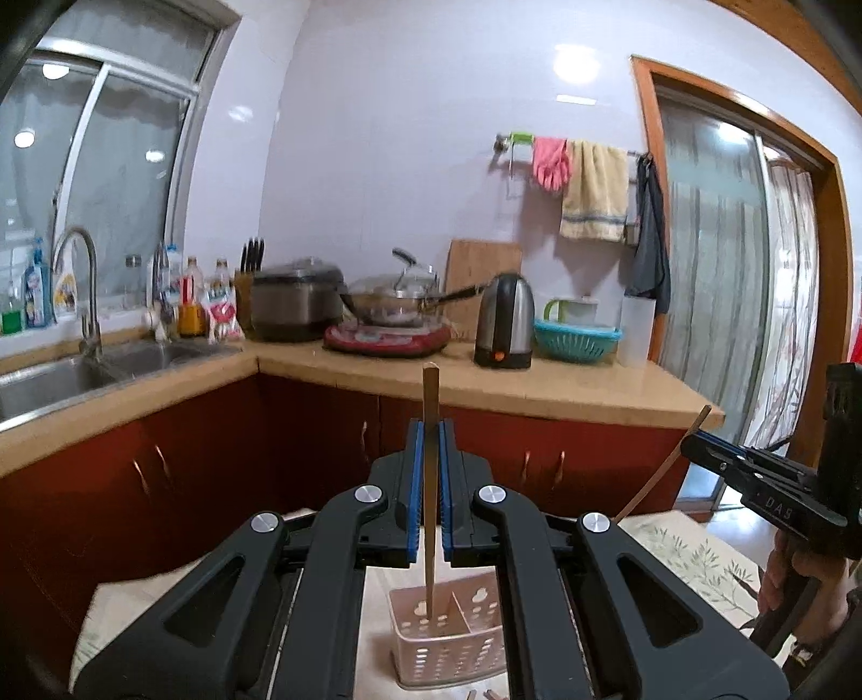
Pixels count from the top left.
farther item, the kettle vs the thin stick at pixel <704, 412>:
The kettle
estimated width of the kettle:
5.4in
longest side of the kettle:
8.8in
distance from the thin stick at pixel <704, 412> to the kettle at pixel <504, 331>:
23.3in
